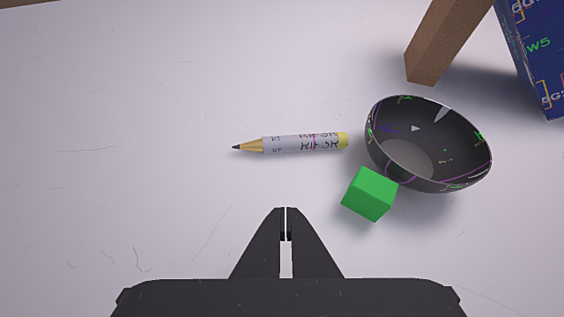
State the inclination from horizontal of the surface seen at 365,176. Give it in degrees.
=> 0
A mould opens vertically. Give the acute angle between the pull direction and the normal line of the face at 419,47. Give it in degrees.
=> 90
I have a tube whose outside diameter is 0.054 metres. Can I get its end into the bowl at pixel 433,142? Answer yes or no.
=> yes
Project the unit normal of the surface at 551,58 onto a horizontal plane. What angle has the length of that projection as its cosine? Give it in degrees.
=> 0
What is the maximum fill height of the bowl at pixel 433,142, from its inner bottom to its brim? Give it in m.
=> 0.042
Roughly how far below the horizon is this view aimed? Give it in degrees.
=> 53
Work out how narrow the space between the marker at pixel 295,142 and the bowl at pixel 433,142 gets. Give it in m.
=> 0.016
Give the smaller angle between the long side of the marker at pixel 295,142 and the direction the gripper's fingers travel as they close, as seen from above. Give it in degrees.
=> 9
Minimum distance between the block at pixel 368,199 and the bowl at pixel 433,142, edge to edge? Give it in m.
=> 0.007
